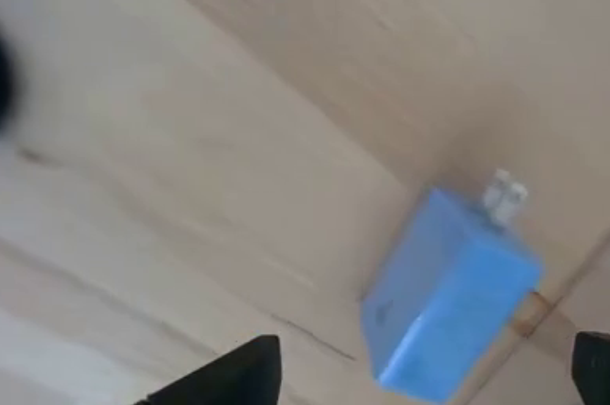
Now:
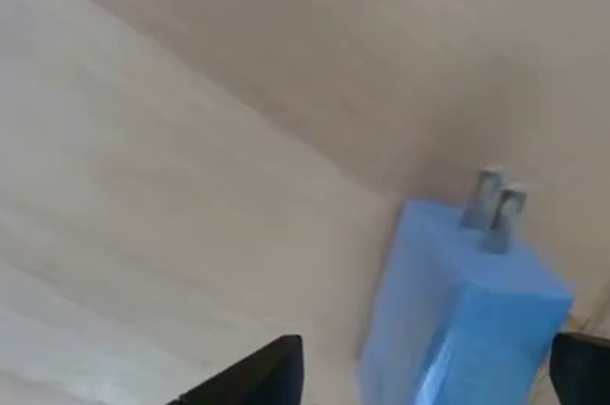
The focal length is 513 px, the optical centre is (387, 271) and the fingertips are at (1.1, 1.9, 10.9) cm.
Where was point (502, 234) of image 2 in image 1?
[497, 219]
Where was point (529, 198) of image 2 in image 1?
[524, 197]
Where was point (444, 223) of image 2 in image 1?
[459, 206]
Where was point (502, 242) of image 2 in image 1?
[499, 225]
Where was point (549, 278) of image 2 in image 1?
[528, 256]
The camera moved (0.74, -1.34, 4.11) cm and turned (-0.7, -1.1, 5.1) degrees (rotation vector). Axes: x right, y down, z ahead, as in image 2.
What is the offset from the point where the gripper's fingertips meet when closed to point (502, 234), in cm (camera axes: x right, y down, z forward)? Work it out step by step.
Same point in image 1: (497, 219)
Lens distortion: small
With the camera's turn undone = (497, 219) rotated by (0.7, 1.1, -5.1) degrees = (502, 202)
Disparity in y = 202 - 234 = -32 px
Pixels from centre = 202 - 271 = -69 px
Depth = (focal length * move down - pixels from centre * move ahead) / disparity = (513 * (-1.34) - (-69) * 4.11) / (-32) = (-687.42 - (-283.59)) / (-32) = -403.83 / (-32) = 12.6 cm
Right of the camera = (x - centre x) * depth / focal length = (502 - 387) * 12.6 / 513 = 2.8 cm
Down from the camera = (y - centre y) * depth / focal length = (234 - 271) * 12.6 / 513 = -0.9 cm
Offset = (right, down, depth) - fingertips = (2.8, -0.9, 12.6) - (1.1, 1.9, 10.9) = (1.7, -2.8, 1.7) cm
Would the fingertips close on that exact spot? no
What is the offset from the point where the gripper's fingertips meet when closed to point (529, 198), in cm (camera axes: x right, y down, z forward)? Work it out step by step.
Same point in image 1: (524, 197)
Lens distortion: small
With the camera's turn undone = (524, 197) rotated by (0.7, 1.1, -5.1) degrees = (527, 178)
Disparity in y = 178 - 198 = -20 px
Pixels from centre = 178 - 271 = -93 px
Depth = (focal length * move down - pixels from centre * move ahead) / disparity = (513 * (-1.34) - (-93) * 4.11) / (-20) = (-687.42 - (-382.23)) / (-20) = -305.19 / (-20) = 15.3 cm
Right of the camera = (x - centre x) * depth / focal length = (529 - 387) * 15.3 / 513 = 4.2 cm
Down from the camera = (y - centre y) * depth / focal length = (198 - 271) * 15.3 / 513 = -2.2 cm
Offset = (right, down, depth) - fingertips = (4.2, -2.2, 15.3) - (1.1, 1.9, 10.9) = (3.1, -4.1, 4.4) cm
Would the fingertips close on that exact spot? no
